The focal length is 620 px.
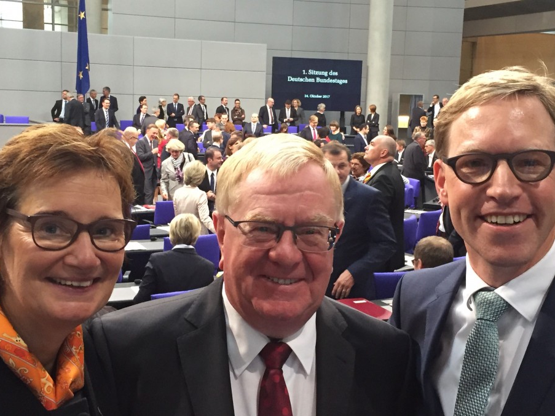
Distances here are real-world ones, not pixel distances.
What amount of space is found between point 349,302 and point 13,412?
317 cm

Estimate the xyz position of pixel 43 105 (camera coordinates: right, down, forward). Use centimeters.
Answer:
(-675, -294, 1796)

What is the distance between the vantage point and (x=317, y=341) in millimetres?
1576

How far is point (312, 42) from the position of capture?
20906 mm

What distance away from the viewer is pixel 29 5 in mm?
18644

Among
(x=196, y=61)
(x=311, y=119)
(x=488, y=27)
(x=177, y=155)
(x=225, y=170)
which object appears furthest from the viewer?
(x=488, y=27)

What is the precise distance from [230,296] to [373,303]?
2941 millimetres

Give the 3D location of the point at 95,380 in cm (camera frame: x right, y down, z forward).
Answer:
(-44, 41, 149)

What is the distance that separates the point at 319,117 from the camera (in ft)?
59.4

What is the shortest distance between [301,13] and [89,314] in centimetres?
2039

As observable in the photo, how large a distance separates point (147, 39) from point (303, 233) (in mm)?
18315

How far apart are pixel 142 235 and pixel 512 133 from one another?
17.6 ft

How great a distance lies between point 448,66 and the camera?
2211cm

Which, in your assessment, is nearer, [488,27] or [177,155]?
[177,155]

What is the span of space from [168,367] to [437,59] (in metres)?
22.1

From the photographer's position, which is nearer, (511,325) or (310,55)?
(511,325)

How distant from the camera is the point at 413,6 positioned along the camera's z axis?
21576 mm

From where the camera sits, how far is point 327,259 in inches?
57.7

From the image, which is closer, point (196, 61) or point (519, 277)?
point (519, 277)

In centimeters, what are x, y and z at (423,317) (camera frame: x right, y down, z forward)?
(41, 31, 176)

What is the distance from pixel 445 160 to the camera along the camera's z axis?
1.60 meters

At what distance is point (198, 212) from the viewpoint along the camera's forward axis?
6.61m

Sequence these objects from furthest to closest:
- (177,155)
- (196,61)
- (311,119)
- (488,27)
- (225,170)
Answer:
(488,27), (196,61), (311,119), (177,155), (225,170)
